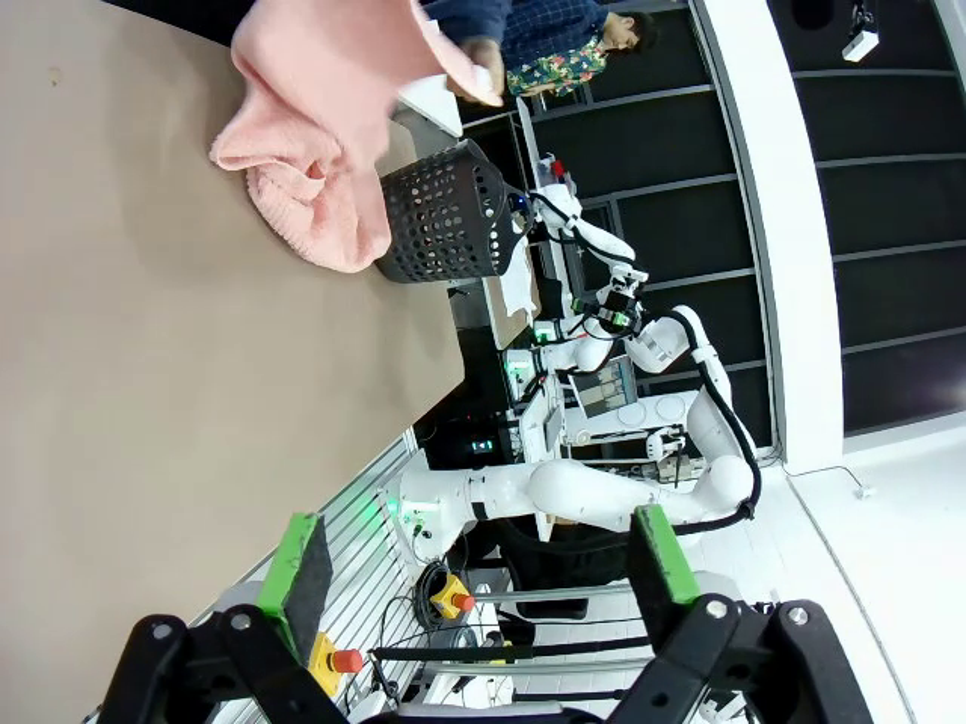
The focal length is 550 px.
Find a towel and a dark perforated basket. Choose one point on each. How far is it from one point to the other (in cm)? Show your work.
Towel: at (323, 172), depth ≈ 67.3 cm
Dark perforated basket: at (447, 207), depth ≈ 79.7 cm
Gap across the image ≈ 15.9 cm
Depth gap = 79.7 - 67.3 = 12.4 cm
Straight-line distance = √(gap across the image² + depth gap²) = √(15.9² + 12.4²) = 20.2 cm
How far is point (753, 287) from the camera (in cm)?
418.6
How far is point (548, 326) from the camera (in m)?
2.842
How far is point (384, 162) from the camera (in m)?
0.997
